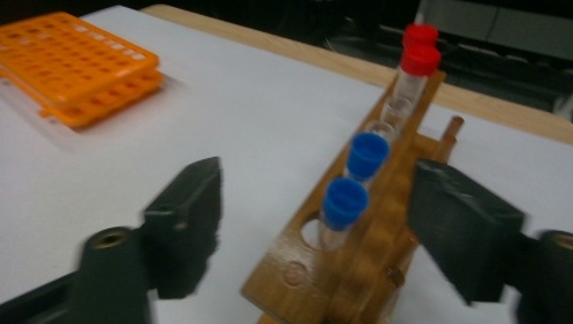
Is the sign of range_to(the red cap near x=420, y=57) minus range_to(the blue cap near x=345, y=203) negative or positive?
Positive
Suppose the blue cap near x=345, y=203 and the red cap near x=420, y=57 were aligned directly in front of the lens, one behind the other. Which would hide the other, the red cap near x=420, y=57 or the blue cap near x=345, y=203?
The blue cap
